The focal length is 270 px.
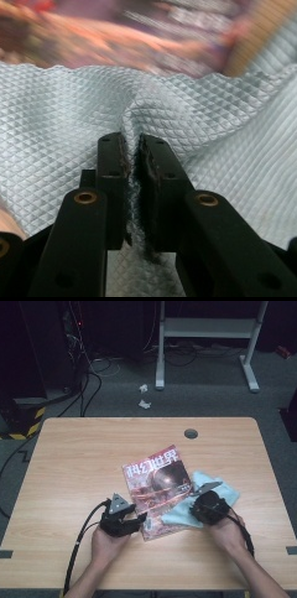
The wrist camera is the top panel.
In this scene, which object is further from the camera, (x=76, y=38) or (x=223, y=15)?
(x=223, y=15)

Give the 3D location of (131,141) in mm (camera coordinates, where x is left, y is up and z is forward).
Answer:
(6, 2, 94)

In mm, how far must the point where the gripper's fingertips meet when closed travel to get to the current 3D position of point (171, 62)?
60

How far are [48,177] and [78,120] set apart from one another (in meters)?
0.025

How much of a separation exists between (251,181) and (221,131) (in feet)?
0.075

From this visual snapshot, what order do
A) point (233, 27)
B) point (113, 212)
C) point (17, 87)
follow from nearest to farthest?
point (113, 212), point (17, 87), point (233, 27)

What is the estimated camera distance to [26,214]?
8.3 cm

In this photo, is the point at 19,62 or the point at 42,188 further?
the point at 19,62

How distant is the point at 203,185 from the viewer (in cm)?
10.4

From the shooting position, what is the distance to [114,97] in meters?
0.101

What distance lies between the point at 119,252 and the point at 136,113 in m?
0.047

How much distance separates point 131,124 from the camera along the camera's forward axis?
0.095 metres

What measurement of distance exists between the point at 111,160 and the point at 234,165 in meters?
0.051

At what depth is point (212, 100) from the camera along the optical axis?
10.5cm

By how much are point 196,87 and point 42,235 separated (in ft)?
0.250

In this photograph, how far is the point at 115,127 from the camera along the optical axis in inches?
3.88

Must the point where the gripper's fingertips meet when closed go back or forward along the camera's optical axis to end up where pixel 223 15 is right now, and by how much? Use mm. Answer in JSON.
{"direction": "forward", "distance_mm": 41}

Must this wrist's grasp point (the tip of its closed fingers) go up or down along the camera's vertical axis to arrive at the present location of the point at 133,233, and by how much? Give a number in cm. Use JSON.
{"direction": "down", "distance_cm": 2.0}

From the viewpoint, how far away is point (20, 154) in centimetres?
8.6

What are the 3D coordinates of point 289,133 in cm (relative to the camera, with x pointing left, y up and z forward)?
(-5.4, 0.6, 11.4)

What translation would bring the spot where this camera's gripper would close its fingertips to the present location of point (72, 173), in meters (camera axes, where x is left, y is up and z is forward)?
(0.018, -0.002, -0.024)

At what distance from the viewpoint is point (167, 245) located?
7.8cm

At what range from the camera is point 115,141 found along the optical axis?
0.090m

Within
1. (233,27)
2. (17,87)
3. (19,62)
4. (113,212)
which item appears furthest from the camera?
(233,27)

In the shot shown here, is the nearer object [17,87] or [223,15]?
[17,87]

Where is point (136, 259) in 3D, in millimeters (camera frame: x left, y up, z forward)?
(4, -34, 84)
